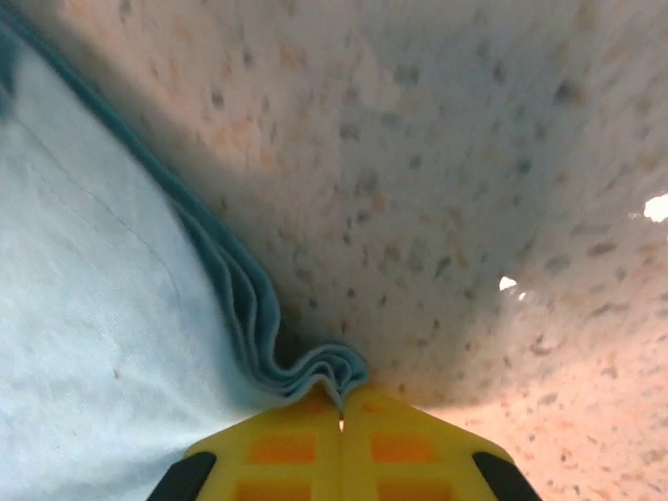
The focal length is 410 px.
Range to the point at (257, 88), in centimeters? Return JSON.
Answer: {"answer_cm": 6.3}
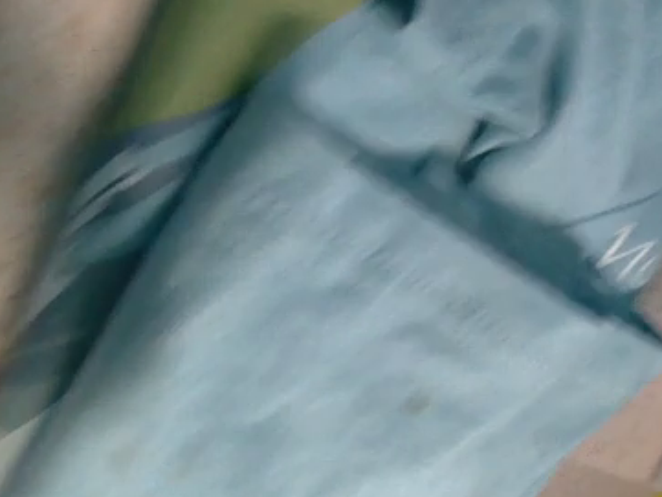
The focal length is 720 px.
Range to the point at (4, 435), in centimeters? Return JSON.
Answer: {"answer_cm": 12.4}
